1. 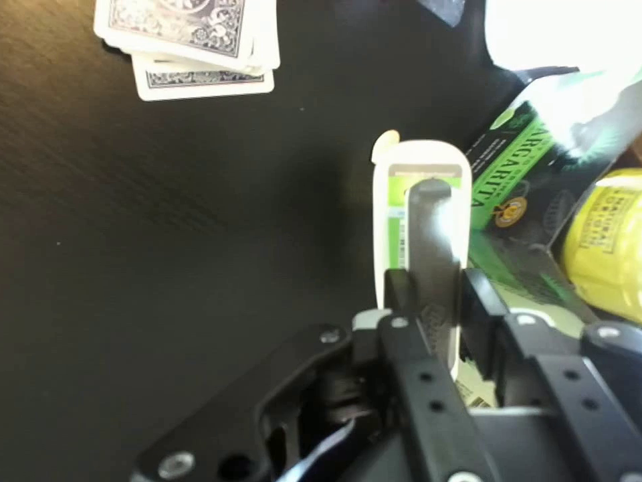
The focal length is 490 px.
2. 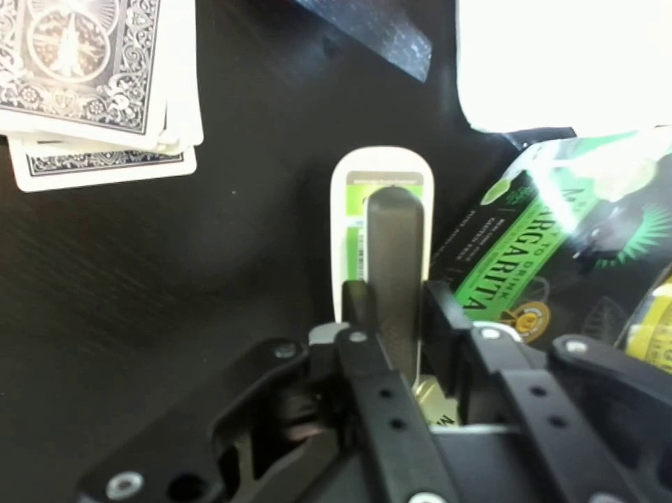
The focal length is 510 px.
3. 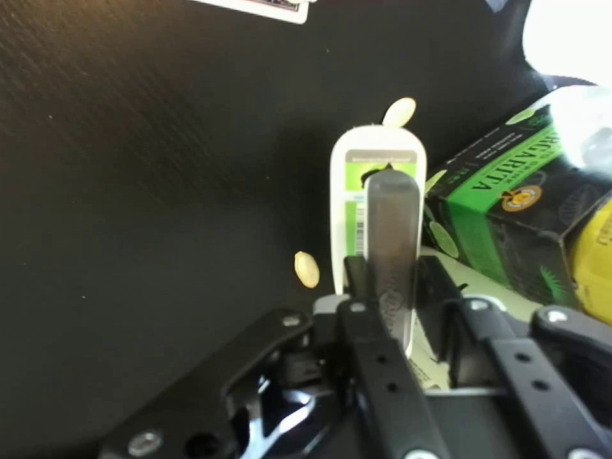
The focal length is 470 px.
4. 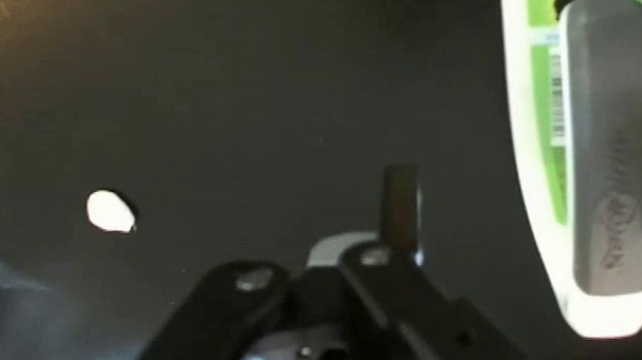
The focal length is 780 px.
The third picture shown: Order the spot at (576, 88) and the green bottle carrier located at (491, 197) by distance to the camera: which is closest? The green bottle carrier located at (491, 197).
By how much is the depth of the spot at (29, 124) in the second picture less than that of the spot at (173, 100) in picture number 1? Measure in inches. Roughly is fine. 3 inches.
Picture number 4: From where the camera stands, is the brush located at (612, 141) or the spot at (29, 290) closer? The brush located at (612, 141).
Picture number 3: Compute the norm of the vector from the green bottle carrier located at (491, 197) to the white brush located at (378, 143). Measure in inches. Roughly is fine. Roughly 3 inches.
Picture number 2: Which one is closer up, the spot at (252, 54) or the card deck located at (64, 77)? The card deck located at (64, 77).
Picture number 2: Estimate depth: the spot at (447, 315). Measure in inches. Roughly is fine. Roughly 6 inches.
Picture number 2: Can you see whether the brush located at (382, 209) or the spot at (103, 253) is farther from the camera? The spot at (103, 253).
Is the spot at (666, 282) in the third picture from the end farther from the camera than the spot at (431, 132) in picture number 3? No.
